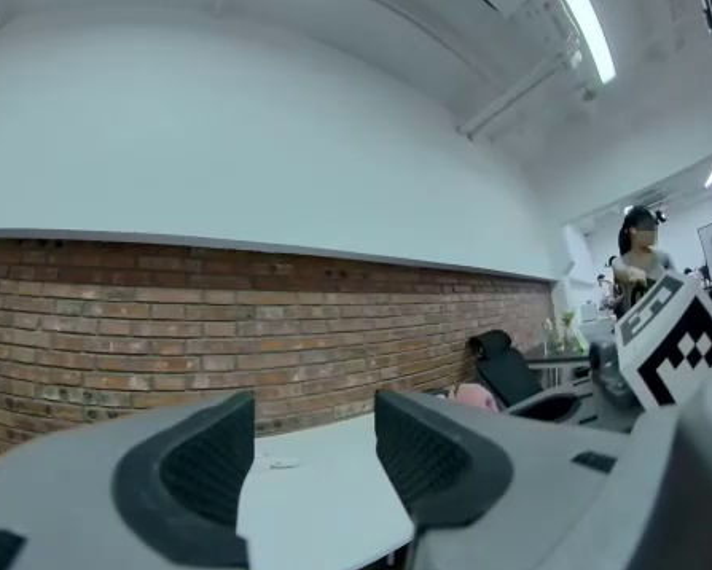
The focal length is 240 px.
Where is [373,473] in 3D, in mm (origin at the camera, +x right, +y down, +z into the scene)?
(59, 468, 515)

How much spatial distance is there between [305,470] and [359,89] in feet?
6.313

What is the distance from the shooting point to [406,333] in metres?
1.192

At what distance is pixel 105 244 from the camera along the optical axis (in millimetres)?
551

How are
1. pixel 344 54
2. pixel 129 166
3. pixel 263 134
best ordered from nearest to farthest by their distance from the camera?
pixel 129 166 < pixel 263 134 < pixel 344 54

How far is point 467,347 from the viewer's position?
4.729 ft

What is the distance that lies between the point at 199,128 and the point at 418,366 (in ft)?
4.765

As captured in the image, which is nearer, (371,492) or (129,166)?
(371,492)

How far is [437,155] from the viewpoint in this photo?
5.150ft

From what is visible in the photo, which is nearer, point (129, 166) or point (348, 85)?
point (129, 166)

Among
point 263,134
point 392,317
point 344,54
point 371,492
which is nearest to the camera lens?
point 371,492

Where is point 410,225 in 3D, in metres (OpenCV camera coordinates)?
(0.276, -0.298, 1.187)

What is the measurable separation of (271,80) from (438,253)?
1269 mm

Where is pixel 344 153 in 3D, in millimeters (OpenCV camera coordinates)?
(-39, -635, 1064)

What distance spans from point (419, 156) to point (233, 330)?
4.804ft

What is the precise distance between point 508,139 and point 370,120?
7.721 ft

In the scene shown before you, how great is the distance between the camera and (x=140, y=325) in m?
0.585

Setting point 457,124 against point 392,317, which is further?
point 457,124

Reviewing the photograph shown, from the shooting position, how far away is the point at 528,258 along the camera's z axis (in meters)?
2.097

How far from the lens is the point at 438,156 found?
1576 millimetres

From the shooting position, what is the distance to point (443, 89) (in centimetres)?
181.0

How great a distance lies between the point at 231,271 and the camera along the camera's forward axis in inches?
31.39

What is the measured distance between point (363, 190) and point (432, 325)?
0.799m
